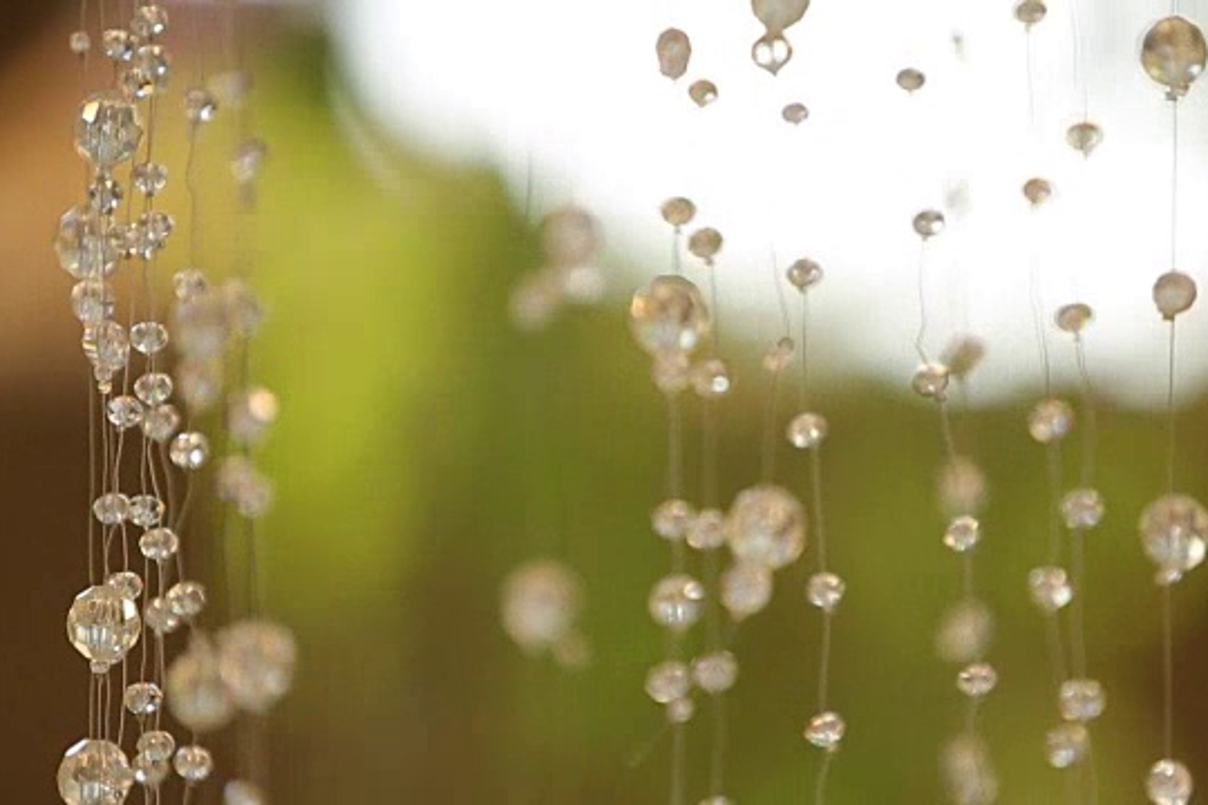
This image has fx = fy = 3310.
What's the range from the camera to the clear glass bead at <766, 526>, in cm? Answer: Around 36.7 cm.
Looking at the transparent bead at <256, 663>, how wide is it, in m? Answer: Around 0.011 m across.
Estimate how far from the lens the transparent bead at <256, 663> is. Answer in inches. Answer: The camera is 15.0 in from the transparent bead at <256, 663>.
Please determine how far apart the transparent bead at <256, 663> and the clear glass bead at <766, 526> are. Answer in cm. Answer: Roughly 6.2 cm in a straight line.
